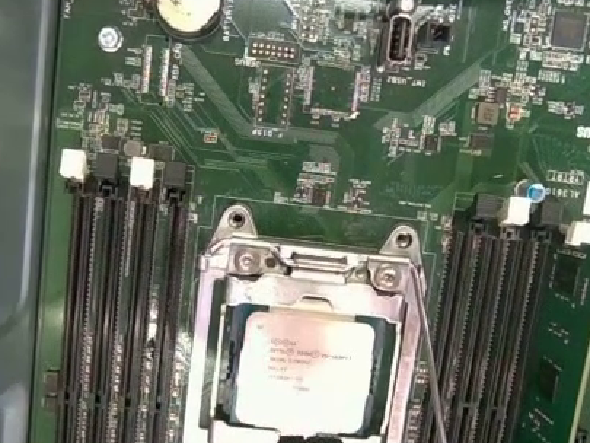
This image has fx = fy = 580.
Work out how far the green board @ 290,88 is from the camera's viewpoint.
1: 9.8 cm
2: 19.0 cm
2
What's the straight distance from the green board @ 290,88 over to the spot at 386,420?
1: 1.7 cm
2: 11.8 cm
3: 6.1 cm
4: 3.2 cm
2
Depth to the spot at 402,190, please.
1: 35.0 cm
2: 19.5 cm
2
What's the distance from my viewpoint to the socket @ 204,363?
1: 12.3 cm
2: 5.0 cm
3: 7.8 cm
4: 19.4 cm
4
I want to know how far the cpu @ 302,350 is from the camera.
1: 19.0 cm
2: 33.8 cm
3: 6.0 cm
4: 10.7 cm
1
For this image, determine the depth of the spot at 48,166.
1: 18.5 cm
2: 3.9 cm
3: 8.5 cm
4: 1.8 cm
1
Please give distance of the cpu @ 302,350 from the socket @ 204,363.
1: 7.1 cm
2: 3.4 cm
2
